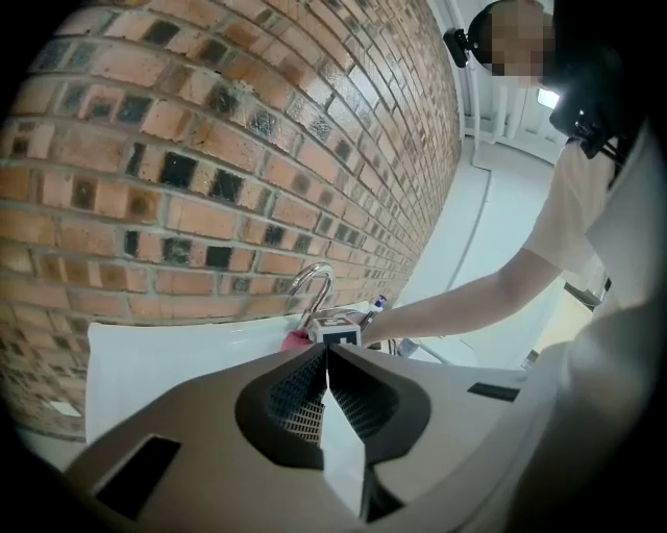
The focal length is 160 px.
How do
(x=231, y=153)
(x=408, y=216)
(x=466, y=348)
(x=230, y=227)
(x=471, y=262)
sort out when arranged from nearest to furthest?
1. (x=231, y=153)
2. (x=230, y=227)
3. (x=408, y=216)
4. (x=466, y=348)
5. (x=471, y=262)

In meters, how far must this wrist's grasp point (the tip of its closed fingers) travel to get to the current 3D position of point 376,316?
0.163

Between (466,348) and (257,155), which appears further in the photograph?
(466,348)

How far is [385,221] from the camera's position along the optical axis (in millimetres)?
606

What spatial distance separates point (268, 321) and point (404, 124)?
775 mm

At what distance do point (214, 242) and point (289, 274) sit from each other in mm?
194

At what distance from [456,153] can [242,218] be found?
1792 millimetres

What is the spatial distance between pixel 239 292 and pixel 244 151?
0.272m

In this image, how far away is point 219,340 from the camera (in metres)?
0.286

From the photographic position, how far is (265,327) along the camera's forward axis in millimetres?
387

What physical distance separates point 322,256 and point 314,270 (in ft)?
0.453

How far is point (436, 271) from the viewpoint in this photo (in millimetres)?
1335

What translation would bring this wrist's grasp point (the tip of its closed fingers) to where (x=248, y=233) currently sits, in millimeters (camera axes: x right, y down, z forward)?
(-161, -109, 161)

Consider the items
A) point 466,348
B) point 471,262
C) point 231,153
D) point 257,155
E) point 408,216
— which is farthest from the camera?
point 471,262

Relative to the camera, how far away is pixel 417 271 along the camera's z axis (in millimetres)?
1439

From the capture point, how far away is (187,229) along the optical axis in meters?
0.192

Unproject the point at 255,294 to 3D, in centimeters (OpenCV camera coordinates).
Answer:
(-17.6, 7.2, 34.4)

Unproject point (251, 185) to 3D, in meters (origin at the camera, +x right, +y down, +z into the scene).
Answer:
(-0.134, -0.132, 0.234)

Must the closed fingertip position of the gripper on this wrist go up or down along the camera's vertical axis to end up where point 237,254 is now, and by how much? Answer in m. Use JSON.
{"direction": "up", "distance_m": 0.071}

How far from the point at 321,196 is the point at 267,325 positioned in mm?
360

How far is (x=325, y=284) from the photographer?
391 millimetres

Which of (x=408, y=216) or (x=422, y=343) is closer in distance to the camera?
(x=408, y=216)

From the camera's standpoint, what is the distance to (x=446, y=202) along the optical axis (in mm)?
1302

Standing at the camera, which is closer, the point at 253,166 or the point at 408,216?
the point at 253,166

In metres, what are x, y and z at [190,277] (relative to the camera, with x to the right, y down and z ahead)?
(-0.250, 0.025, 0.224)

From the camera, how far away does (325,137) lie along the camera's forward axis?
0.898 ft

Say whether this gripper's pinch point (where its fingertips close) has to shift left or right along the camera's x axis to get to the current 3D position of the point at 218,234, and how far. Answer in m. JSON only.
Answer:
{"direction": "left", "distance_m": 0.200}
